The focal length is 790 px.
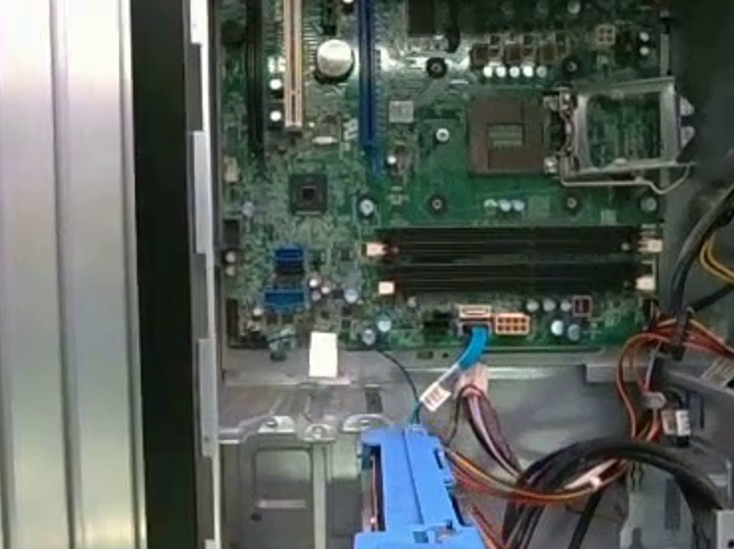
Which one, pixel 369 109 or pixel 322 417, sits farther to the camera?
pixel 369 109

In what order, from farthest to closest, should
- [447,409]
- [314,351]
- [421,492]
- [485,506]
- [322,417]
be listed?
[447,409] → [485,506] → [314,351] → [322,417] → [421,492]

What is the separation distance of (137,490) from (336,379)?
0.457 ft

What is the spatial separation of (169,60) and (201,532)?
0.173m

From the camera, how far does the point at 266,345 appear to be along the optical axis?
439mm

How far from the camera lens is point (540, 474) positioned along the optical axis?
40.4cm

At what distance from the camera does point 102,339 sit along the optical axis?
45.6cm

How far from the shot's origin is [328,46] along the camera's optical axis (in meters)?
0.431

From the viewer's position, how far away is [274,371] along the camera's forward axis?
0.449 metres

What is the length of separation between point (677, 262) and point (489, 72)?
151mm

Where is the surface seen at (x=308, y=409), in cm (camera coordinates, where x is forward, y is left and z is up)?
(33.9, 2.6, -5.9)

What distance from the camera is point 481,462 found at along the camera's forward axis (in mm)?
444

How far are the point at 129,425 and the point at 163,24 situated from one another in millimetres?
258

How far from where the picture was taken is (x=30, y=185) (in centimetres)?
45.5

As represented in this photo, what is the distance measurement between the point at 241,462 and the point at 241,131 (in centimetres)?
19.0

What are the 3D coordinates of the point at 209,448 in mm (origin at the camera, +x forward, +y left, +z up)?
(289, 59, -65)

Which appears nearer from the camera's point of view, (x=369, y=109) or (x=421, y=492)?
(x=421, y=492)

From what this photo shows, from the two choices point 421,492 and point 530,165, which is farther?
point 530,165

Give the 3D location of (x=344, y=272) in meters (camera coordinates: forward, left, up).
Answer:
(0.439, 0.013, 0.001)

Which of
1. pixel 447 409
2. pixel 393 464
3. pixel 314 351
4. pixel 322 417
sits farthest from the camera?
pixel 447 409

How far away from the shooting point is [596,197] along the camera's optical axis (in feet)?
1.446

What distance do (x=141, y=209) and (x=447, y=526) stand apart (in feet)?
0.574

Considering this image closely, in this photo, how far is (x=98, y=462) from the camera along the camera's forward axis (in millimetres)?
457
